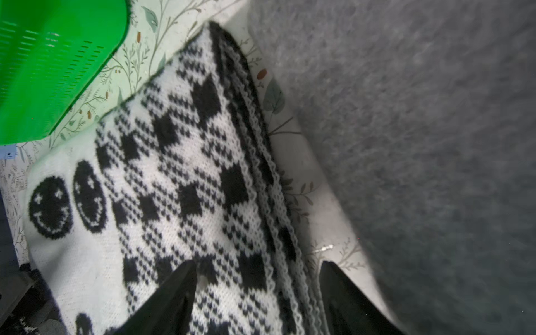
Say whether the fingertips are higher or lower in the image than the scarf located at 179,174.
lower
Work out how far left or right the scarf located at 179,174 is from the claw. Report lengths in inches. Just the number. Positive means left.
2.1
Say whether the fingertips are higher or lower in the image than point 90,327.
higher
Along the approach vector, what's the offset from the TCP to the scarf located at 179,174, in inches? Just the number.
1.6
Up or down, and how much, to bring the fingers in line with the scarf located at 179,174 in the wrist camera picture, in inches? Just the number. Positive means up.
1.2
